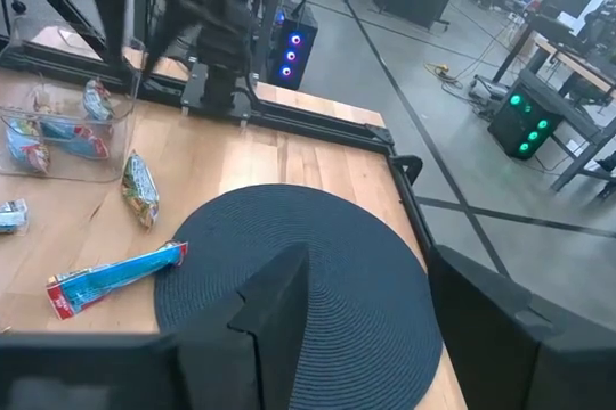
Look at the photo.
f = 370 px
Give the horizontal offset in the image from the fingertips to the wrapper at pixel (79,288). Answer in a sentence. Lining my fingers up with the wrapper at pixel (79,288) takes a sideways move of 10.3 inches left.
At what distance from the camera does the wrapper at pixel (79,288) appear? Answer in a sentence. The distance from the camera to the wrapper at pixel (79,288) is 14.4 inches.
